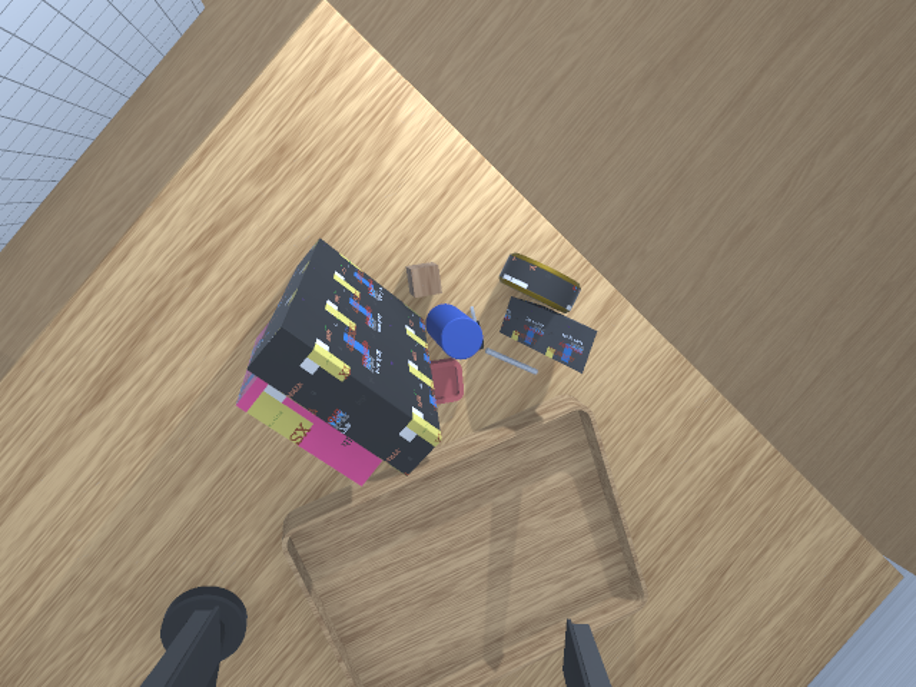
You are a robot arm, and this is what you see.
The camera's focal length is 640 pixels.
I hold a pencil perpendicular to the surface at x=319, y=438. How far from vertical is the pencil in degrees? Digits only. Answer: 0
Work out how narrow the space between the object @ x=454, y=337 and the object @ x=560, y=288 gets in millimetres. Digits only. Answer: 51
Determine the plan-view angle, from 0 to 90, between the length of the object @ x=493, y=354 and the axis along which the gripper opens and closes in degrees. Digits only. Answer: 24
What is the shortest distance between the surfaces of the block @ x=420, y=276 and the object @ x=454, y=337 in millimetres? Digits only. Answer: 18
